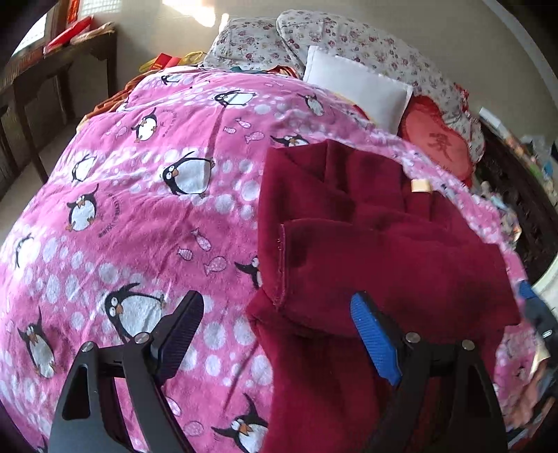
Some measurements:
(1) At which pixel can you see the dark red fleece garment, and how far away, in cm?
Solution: x=366, y=251, 17.2 cm
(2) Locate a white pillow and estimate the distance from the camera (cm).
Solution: x=356, y=87, 54.5 cm
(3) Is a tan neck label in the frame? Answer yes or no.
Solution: Yes.
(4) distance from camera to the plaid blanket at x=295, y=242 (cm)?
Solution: I can't tell, because I don't see any plaid blanket.
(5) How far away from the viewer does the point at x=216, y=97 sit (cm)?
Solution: That's 23.3 cm.
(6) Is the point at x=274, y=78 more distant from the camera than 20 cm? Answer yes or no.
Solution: Yes.
